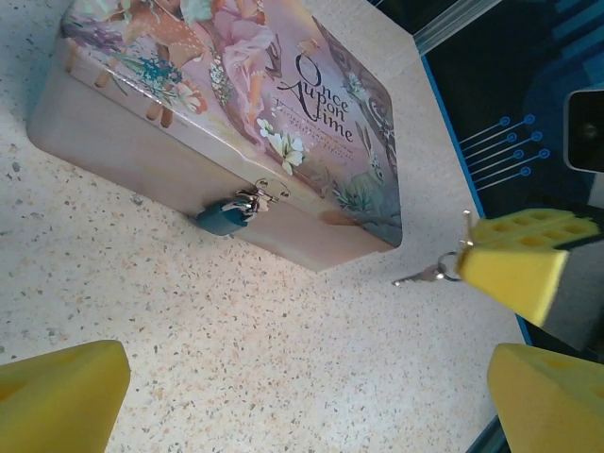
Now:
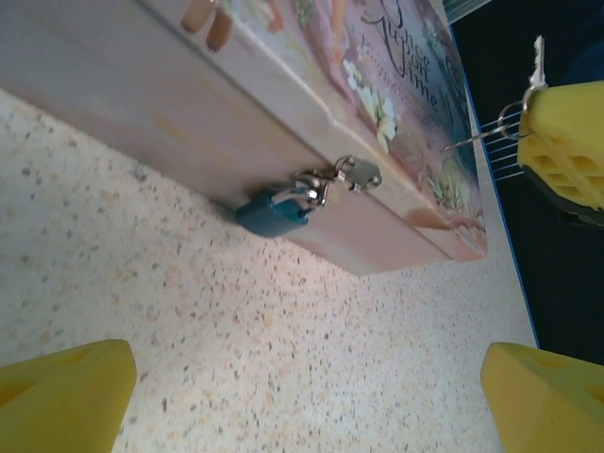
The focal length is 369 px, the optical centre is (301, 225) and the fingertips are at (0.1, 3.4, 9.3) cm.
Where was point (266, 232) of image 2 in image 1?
[219, 231]
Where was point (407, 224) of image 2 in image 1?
[324, 223]
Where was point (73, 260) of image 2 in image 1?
[95, 255]
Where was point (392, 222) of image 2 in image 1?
[313, 222]
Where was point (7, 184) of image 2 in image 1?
[56, 210]
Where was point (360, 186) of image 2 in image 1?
[276, 198]
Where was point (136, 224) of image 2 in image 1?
[135, 233]
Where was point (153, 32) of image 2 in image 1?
[132, 120]
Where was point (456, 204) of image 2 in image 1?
[364, 207]
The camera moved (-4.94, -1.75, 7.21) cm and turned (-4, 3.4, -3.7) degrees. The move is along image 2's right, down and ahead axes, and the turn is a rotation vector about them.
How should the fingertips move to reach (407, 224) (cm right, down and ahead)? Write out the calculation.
In image 1: (324, 223)
Lens distortion: small
Without the rotation = (324, 223) rotated by (4, -3.4, 3.7) degrees = (303, 198)
Shift in x = 303 - 407 = -104 px
Pixels from centre = 303 - 301 = 2 px
Depth = (focal length · move right - pixels from centre · move ahead) / shift = (369 · (-4.94) - 2 · 7.21) / (-104) = (-1822.86 - 14.42) / (-104) = -1837.28 / (-104) = 17.7 cm
Right of the camera = (x - centre x) · depth / focal length = (407 - 301) · 17.7 / 369 = 5.1 cm
Down from the camera = (y - centre y) · depth / focal length = (224 - 225) · 17.7 / 369 = 0.0 cm
Offset = (right, down, depth) - fingertips = (5.1, 0.0, 17.7) - (0.1, 3.4, 9.3) = (5.0, -3.4, 8.4) cm
Would the fingertips close on that exact spot? no
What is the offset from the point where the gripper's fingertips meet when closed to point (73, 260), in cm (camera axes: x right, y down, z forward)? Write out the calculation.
In image 1: (95, 255)
Lens distortion: small
Without the rotation = (95, 255) rotated by (4, -3.4, 3.7) degrees = (65, 215)
Shift in y = 215 - 260 = -45 px
Pixels from centre = 215 - 225 = -10 px
Depth = (focal length · move down - pixels from centre · move ahead) / shift = (369 · (-1.75) - (-10) · 7.21) / (-45) = (-645.75 - (-72.1)) / (-45) = -573.65 / (-45) = 12.7 cm
Right of the camera = (x - centre x) · depth / focal length = (73 - 301) · 12.7 / 369 = -7.8 cm
Down from the camera = (y - centre y) · depth / focal length = (260 - 225) · 12.7 / 369 = 1.2 cm
Offset = (right, down, depth) - fingertips = (-7.8, 1.2, 12.7) - (0.1, 3.4, 9.3) = (-7.9, -2.2, 3.4) cm
Would the fingertips close on that exact spot? no
